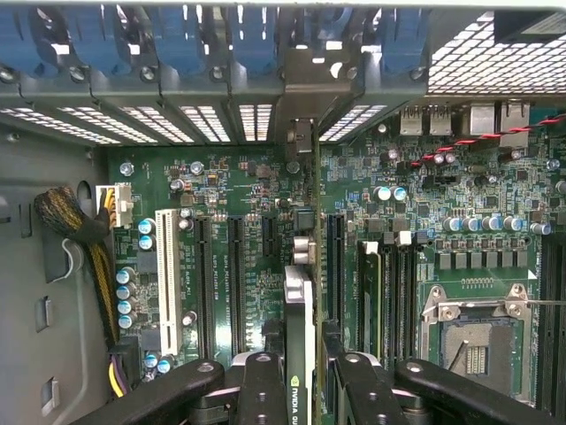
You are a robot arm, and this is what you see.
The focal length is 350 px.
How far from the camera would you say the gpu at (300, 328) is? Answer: 14.5 centimeters
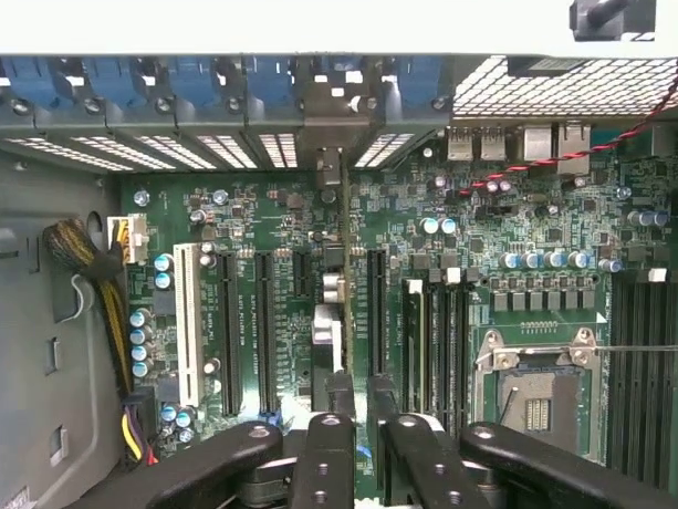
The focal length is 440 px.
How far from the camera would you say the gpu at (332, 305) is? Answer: 19.7 centimeters
